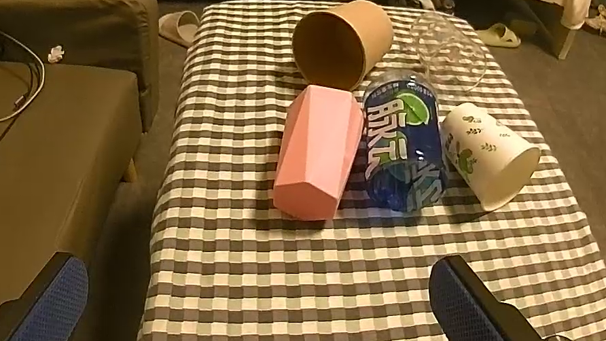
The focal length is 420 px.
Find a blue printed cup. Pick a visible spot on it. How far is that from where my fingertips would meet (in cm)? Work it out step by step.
Where the fingertips would meet: pixel (256, 248), depth ≈ 13.1 cm
Blue printed cup: pixel (405, 143), depth ≈ 29.1 cm
Forward = object depth - fingertip depth = 29.1 - 13.1 = 16.0 cm
Right of the fingertips ≈ 10.9 cm
Down from the fingertips ≈ -3.2 cm
Straight-line distance = sqrt(forward^2 + right^2 + down^2) = sqrt(16.0^2 + 10.9^2 + (-3.2)^2) = 19.6 cm
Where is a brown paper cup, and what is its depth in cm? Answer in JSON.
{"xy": [344, 45], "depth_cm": 43.5}
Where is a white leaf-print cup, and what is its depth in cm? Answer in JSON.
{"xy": [490, 153], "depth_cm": 29.9}
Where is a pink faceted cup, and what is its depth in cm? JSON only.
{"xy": [315, 153], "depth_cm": 30.1}
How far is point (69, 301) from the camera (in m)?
0.096
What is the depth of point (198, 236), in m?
0.309
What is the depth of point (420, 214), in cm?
32.5
